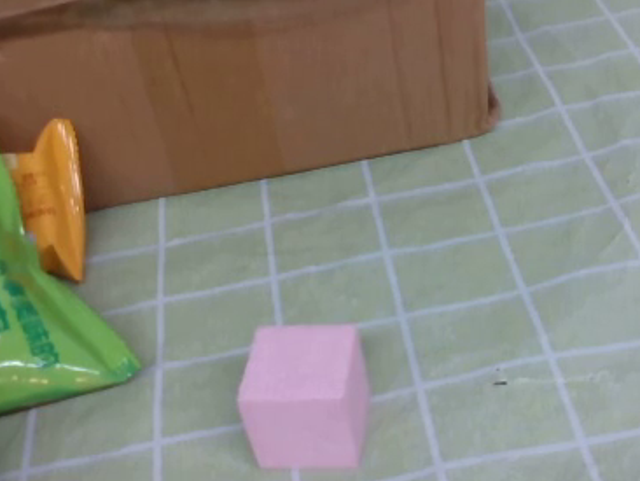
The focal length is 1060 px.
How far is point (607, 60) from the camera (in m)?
0.562
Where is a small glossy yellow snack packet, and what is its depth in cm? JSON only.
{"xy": [48, 174], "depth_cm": 46.0}
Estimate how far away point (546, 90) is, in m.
0.546
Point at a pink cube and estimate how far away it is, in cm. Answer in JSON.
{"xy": [305, 387], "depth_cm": 35.1}
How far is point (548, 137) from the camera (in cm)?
51.2
